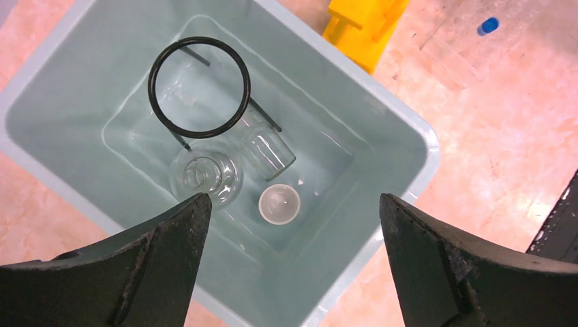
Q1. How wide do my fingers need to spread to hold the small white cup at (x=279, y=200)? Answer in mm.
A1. 48

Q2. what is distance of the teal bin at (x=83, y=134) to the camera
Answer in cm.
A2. 28.1

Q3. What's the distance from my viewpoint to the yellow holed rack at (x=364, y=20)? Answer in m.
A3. 0.277

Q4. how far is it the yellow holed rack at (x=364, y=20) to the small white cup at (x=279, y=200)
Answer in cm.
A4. 21.5

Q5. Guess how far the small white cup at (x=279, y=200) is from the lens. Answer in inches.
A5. 14.2

